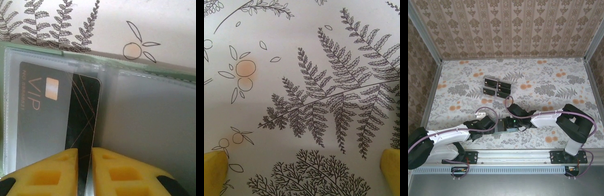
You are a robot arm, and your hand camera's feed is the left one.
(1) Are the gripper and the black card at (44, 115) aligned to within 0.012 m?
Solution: no
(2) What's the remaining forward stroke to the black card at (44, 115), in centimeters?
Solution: 2.5 cm
